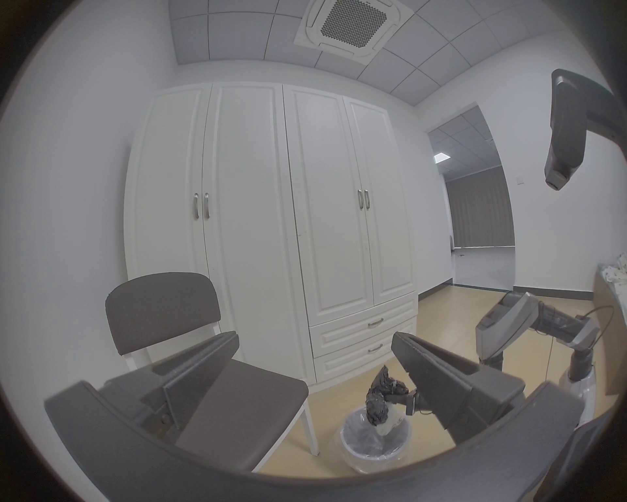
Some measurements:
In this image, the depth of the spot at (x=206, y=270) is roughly 62.7 cm.
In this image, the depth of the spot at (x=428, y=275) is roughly 192.1 cm.
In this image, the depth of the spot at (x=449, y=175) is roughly 505.0 cm.
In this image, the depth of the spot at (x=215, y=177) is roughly 63.4 cm.
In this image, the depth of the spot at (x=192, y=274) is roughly 52.4 cm.
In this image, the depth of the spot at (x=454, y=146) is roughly 319.6 cm.
